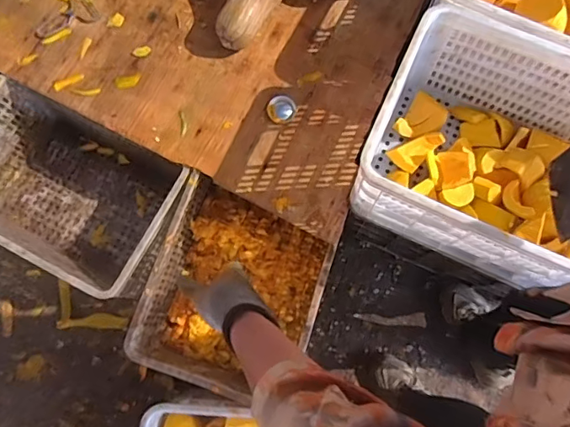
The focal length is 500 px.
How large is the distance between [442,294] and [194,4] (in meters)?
0.955

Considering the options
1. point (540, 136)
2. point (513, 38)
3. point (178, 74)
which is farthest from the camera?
point (178, 74)

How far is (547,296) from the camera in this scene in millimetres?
339

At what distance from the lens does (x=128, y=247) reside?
52.60 inches

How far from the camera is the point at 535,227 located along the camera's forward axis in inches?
37.89

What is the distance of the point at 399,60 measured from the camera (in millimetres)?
1126

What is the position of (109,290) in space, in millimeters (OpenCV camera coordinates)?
(-364, 157, 1071)

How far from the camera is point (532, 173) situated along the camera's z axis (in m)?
0.992

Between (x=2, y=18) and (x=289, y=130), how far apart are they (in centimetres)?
72.6

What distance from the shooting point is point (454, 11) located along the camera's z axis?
84.0 cm

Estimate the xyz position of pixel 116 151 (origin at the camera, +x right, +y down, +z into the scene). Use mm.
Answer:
(-459, -174, 1378)

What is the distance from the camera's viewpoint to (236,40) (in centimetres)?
107.5

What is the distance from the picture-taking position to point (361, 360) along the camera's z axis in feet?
4.146

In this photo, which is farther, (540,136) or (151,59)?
(151,59)

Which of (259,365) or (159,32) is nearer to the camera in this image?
(259,365)

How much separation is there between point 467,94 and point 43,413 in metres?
1.254

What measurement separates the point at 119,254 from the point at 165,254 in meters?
0.303

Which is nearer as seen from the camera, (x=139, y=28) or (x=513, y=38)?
(x=513, y=38)

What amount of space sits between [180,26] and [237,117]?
0.267 metres

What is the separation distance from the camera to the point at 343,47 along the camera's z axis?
3.719 feet

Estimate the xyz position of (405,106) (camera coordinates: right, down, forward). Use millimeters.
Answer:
(276, -246, 1109)

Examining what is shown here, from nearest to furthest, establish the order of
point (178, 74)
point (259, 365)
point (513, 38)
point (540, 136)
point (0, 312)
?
point (259, 365), point (513, 38), point (540, 136), point (178, 74), point (0, 312)

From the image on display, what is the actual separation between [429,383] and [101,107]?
3.358 ft
